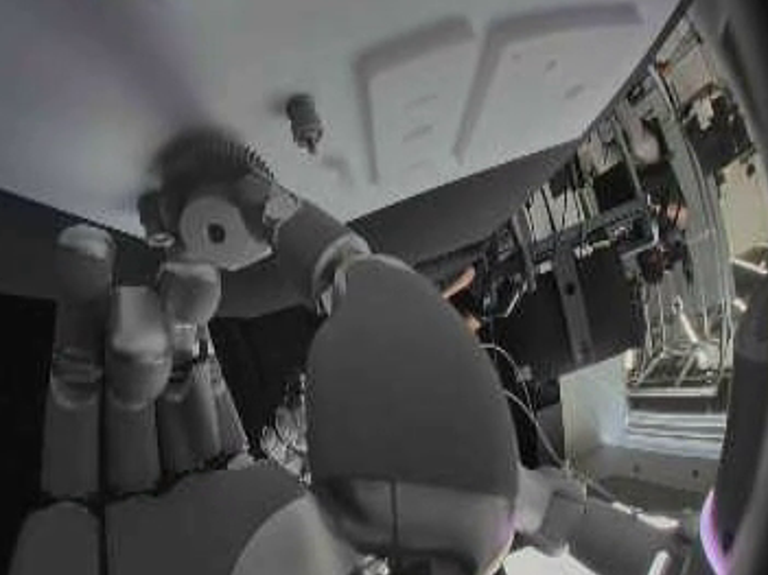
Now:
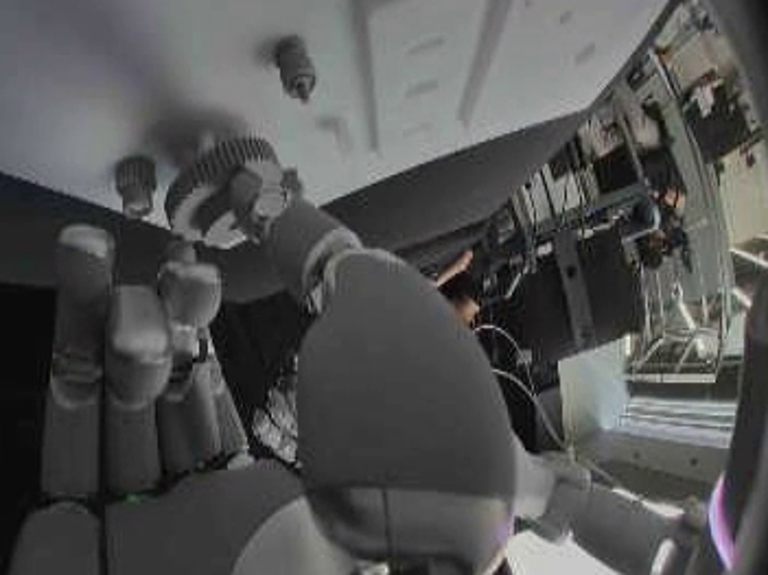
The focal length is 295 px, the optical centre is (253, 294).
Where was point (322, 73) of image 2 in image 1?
[328, 124]
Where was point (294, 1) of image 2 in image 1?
[305, 65]
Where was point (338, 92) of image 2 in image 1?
[342, 138]
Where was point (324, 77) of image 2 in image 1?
[330, 127]
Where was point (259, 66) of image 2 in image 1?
[272, 115]
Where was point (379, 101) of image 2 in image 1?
[379, 144]
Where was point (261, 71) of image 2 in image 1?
[274, 119]
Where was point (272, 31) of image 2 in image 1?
[284, 87]
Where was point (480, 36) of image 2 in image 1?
[471, 87]
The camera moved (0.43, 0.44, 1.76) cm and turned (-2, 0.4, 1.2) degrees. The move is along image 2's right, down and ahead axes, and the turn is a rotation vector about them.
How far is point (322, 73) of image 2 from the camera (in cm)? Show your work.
Match in image 1: (328, 124)
Lens distortion: too large to triangulate
Depth by eye ≈ 11.5 cm
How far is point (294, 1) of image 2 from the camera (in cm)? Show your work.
Match in image 1: (305, 65)
Lens distortion: too large to triangulate
Depth by eye ≈ 8.0 cm
